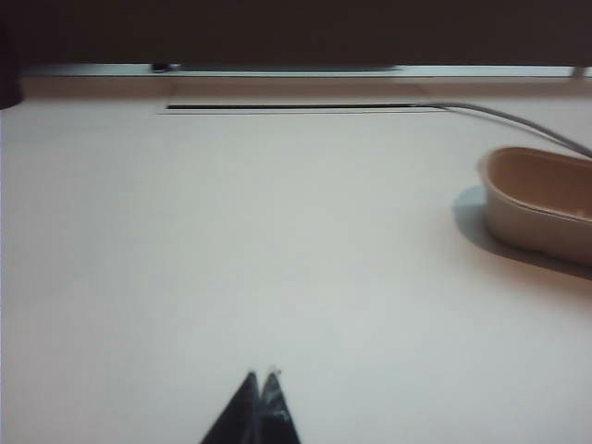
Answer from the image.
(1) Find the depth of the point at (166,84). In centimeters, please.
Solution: approx. 60.2 cm
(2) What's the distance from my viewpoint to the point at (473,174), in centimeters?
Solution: approx. 43.0 cm
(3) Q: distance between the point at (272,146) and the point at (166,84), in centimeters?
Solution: approx. 24.2 cm
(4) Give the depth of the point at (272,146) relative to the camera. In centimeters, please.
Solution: approx. 46.0 cm
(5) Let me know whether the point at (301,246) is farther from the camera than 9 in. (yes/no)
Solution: yes
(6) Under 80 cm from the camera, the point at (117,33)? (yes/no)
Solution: yes
